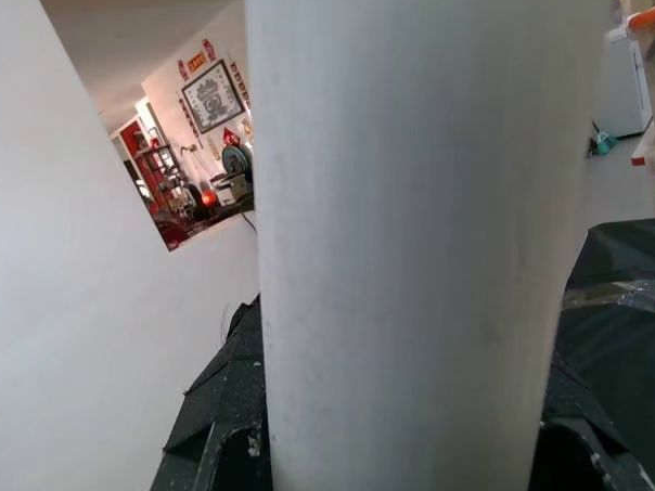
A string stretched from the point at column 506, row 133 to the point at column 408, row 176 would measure 0.01 m.
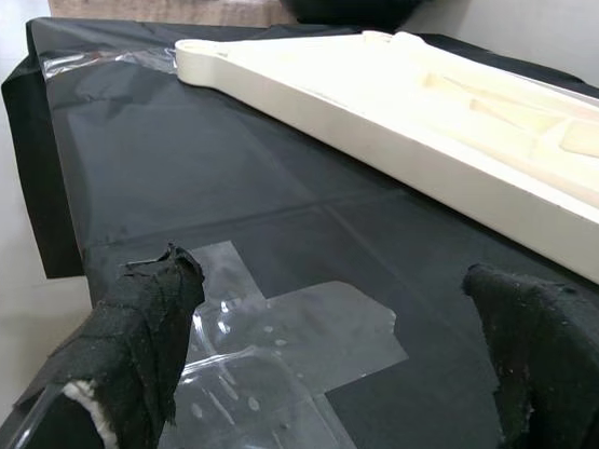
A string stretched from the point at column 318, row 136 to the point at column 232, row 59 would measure 0.13 m.
